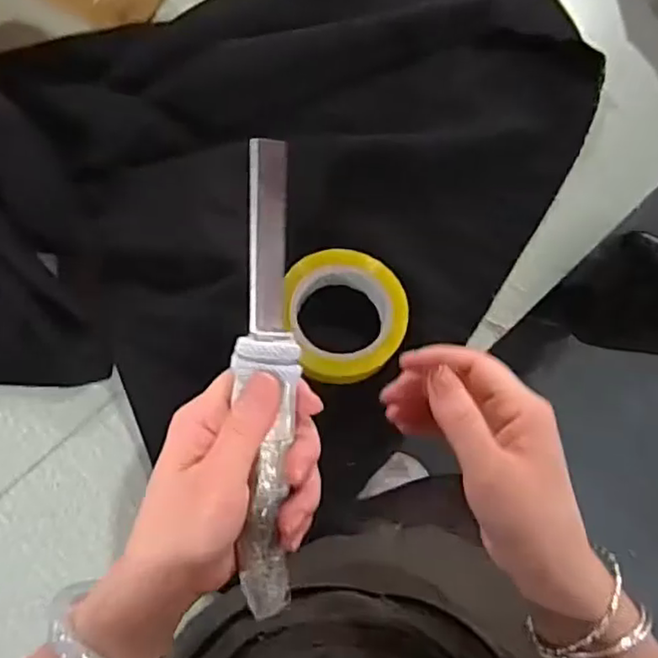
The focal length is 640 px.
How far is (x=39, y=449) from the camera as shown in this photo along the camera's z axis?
22.01 inches

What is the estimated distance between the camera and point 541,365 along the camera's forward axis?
1379 mm

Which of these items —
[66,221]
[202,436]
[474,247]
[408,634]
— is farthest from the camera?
[474,247]

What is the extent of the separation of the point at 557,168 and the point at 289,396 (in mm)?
430

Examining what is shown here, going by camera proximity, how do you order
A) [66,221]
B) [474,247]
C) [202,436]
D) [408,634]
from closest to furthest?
[202,436] → [408,634] → [66,221] → [474,247]

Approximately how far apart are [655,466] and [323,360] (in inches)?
59.22

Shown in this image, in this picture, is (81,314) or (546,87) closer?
(81,314)

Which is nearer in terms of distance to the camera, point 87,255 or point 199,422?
point 199,422

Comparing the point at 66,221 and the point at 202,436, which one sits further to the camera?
the point at 66,221

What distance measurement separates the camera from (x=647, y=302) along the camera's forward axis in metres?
1.142

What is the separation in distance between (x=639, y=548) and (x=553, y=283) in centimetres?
146.3

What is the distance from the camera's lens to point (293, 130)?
0.592 m

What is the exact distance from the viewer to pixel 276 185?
281 mm

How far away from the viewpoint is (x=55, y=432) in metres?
0.563

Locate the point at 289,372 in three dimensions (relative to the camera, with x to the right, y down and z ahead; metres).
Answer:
(-0.018, 0.020, 0.293)

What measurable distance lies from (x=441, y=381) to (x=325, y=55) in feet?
1.276

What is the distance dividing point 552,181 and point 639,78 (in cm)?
14.8

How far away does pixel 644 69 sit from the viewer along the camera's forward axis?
63.7 centimetres

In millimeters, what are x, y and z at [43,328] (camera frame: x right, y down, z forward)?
(-244, 0, 546)

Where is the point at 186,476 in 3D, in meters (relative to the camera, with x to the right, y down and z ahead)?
(-0.063, 0.066, 0.284)

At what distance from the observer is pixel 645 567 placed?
1708mm

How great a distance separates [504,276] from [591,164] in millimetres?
142

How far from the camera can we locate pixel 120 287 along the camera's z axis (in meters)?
0.544
